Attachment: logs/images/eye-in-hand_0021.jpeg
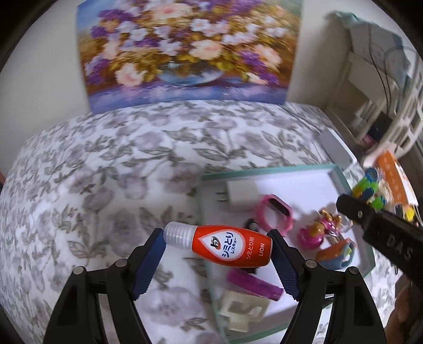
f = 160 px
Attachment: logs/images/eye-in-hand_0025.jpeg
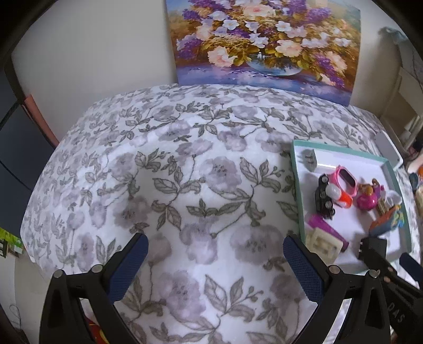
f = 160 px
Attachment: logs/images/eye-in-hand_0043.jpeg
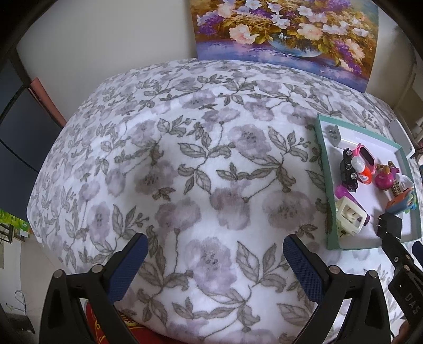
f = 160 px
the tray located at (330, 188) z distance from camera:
7.2 inches
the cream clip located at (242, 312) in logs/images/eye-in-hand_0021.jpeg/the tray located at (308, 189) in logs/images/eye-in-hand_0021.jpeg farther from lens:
the tray
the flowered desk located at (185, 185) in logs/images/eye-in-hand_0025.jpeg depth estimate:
10.4 inches
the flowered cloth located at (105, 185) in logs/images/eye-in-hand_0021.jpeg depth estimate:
9.5 inches
